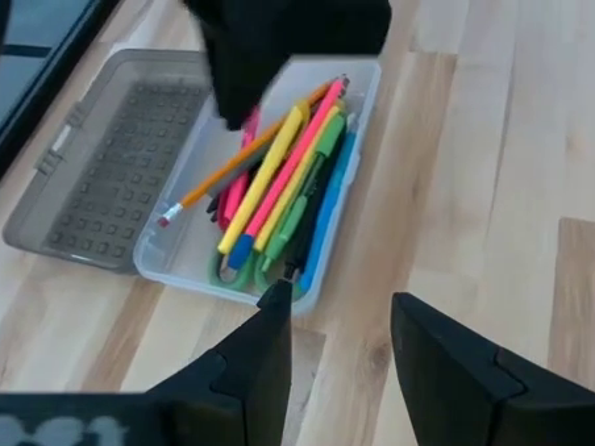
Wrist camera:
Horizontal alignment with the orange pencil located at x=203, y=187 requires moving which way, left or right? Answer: left
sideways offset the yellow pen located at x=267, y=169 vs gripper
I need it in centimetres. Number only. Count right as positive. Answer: -4.0
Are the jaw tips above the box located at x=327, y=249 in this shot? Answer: no
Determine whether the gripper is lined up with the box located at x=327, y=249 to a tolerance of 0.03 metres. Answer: no
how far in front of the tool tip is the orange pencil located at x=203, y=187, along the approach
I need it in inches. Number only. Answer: 8.7
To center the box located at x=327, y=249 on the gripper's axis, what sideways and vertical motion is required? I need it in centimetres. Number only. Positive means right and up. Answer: 0.2, -4.6
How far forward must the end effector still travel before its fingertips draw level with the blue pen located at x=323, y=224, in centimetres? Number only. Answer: 18.3
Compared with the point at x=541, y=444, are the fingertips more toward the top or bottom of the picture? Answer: top
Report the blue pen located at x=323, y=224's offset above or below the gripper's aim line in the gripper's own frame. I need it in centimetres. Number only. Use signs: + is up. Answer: -3.4
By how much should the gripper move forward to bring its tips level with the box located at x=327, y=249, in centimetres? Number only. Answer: 16.7
